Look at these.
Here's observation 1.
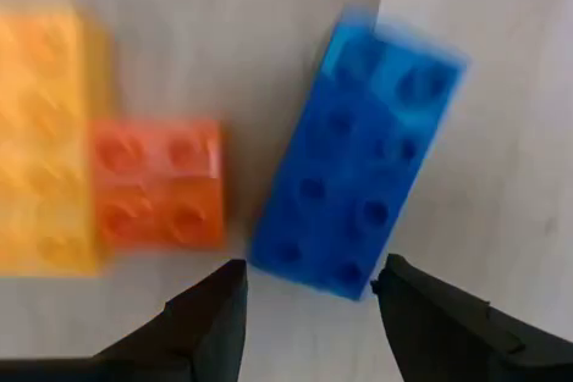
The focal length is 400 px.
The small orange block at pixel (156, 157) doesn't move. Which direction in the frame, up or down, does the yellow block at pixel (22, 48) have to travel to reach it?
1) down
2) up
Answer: 1
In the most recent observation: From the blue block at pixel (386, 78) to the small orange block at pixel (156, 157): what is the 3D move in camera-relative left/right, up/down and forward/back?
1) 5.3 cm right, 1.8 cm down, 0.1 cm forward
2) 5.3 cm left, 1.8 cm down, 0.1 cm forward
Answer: 2
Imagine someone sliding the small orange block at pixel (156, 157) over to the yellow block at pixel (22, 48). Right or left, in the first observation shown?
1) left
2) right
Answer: 1
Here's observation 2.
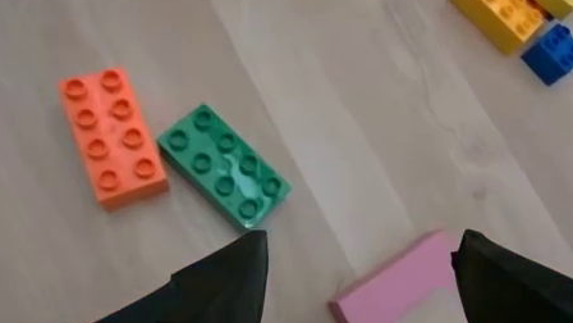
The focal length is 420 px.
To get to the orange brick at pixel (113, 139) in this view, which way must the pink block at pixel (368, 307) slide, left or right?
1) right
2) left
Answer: 2
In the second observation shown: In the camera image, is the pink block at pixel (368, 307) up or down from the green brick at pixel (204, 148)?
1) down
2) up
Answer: 1
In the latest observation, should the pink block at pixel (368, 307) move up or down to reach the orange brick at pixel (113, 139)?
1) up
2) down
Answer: 1
